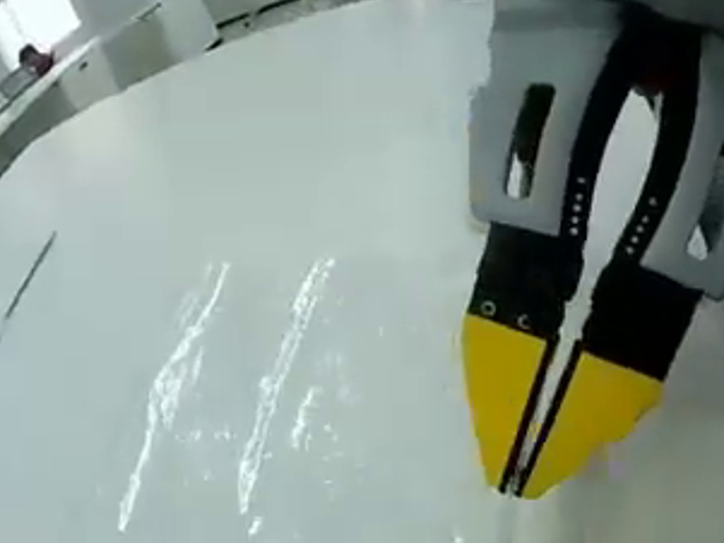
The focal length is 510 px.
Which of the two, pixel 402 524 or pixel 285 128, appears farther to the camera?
pixel 285 128

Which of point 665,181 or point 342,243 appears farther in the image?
point 342,243

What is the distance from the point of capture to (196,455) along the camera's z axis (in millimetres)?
234

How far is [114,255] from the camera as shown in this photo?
41.4 centimetres

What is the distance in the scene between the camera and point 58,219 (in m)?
0.554

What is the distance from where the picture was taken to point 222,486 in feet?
0.709

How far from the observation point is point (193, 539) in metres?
0.202

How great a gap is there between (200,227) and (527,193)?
1.024 feet

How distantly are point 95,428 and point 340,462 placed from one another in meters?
0.178

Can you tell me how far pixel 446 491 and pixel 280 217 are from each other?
22.4cm

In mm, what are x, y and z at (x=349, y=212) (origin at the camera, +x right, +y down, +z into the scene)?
(-8, -37, 319)

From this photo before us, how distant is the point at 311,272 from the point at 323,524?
146 mm

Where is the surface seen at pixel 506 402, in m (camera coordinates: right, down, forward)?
(0.037, 0.034, 0.125)

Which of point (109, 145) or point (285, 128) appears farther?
point (109, 145)

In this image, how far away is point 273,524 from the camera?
19.4 cm

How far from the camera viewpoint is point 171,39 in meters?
3.474

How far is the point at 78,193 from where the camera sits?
588 mm
